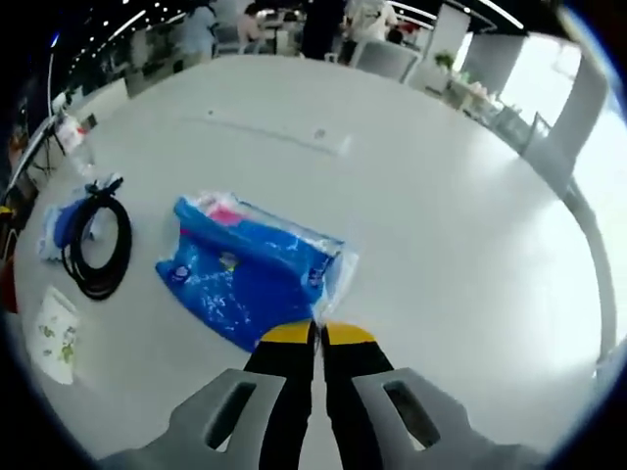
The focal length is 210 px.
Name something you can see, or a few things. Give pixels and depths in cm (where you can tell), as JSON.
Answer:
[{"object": "cable", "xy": [95, 247]}, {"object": "blue bag", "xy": [258, 279], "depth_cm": 12.2}]

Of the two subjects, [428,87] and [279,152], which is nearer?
[279,152]

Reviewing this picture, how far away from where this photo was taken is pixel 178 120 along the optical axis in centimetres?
26.4

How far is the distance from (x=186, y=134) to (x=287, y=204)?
0.692ft

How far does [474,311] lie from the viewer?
14.8 cm

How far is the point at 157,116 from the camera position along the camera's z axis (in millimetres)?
279

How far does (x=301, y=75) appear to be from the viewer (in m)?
0.435

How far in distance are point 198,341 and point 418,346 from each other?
0.163m

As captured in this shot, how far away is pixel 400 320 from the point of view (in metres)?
0.141

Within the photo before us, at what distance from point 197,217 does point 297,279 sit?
86mm

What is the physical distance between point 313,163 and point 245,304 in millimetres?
168

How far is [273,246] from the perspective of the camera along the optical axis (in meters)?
0.126

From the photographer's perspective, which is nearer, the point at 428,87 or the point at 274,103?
the point at 274,103

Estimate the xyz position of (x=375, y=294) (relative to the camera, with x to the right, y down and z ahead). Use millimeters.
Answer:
(45, 49, 151)

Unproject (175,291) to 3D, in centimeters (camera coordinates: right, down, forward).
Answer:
(-10.3, 4.4, 12.1)

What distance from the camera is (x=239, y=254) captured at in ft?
0.409

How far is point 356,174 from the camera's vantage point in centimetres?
22.4

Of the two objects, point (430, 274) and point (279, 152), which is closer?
point (430, 274)
